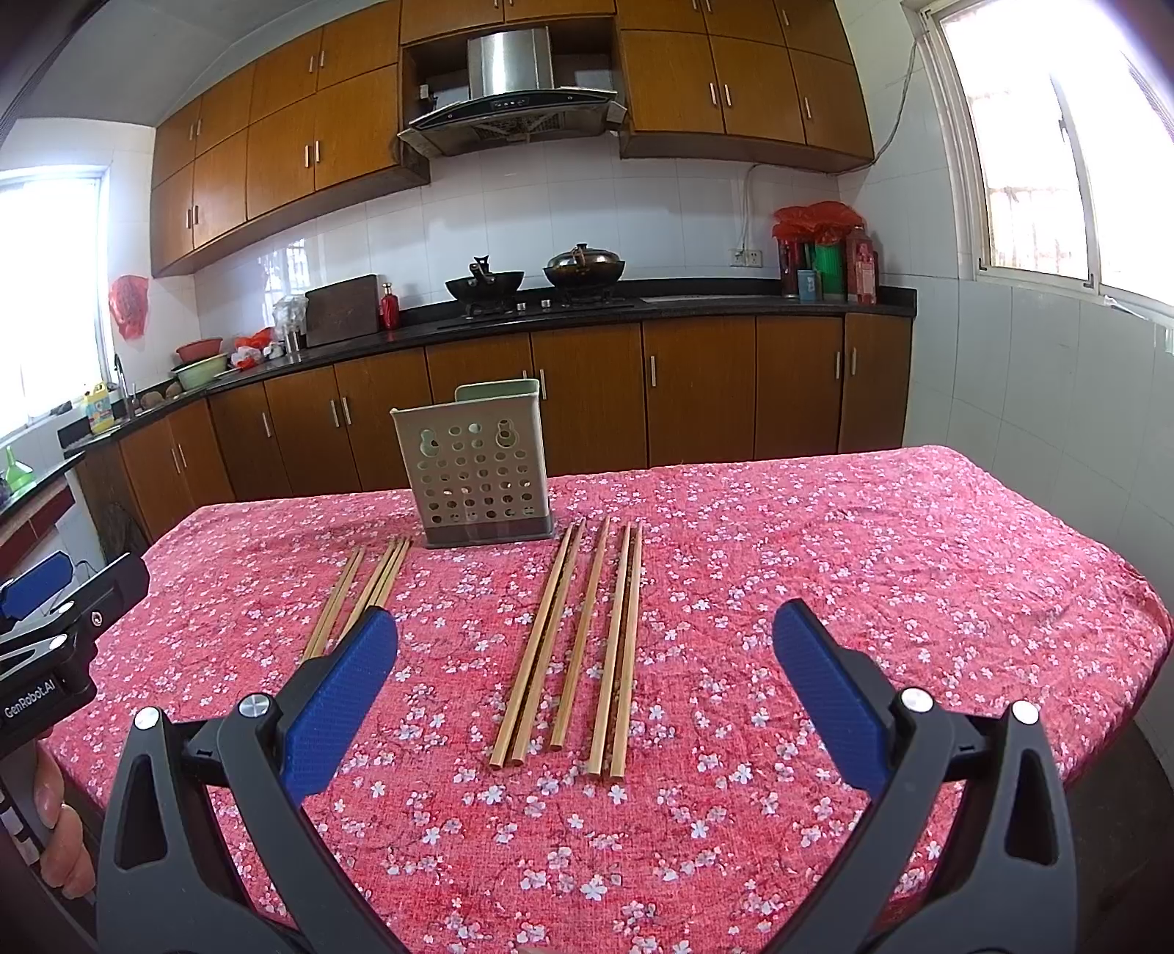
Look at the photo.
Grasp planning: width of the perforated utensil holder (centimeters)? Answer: 13.0 centimeters
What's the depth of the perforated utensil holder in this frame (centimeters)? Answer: 40.2 centimeters
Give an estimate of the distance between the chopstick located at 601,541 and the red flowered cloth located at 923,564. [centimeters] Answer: 30.6 centimeters
